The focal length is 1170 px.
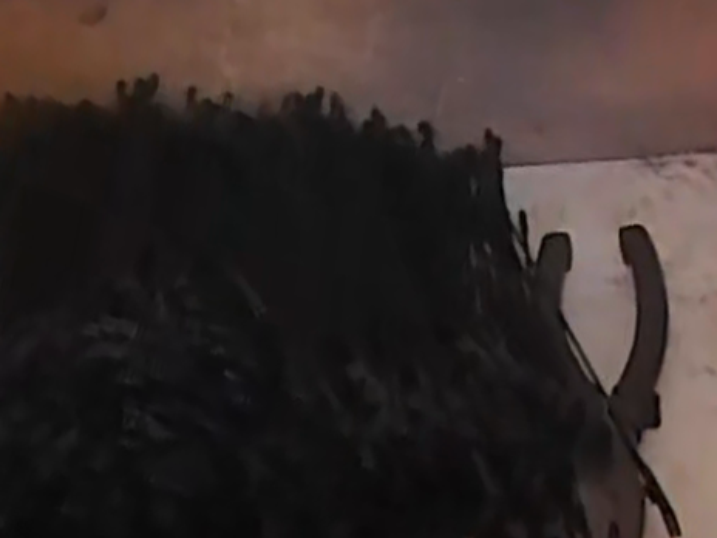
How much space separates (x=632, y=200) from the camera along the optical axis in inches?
21.45

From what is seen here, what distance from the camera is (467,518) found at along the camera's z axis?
1.342 feet

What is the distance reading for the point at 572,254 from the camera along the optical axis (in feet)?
1.68

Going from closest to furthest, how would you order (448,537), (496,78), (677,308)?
(448,537), (677,308), (496,78)

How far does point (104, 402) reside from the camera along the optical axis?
0.40 meters

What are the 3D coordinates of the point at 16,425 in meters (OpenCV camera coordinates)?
(-0.116, 0.053, 0.402)

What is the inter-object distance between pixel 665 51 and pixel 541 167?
0.08 meters

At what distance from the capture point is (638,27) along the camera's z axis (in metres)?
0.52

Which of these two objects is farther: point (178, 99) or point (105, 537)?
point (178, 99)

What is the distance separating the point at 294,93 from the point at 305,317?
163 millimetres

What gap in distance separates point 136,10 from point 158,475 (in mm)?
244

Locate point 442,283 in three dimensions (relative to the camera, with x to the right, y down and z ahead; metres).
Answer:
(0.035, 0.006, 0.482)

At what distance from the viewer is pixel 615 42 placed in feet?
1.72

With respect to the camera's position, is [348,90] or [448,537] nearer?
[448,537]

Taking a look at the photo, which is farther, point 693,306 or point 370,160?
point 370,160

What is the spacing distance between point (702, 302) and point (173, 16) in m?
0.27

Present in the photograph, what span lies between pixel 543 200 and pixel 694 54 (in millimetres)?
95

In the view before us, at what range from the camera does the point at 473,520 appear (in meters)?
0.41

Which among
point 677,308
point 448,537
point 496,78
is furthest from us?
point 496,78

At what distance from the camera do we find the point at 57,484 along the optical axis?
0.41m

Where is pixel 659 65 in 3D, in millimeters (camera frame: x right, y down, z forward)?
(138, -93, 533)

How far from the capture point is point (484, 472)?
1.303ft
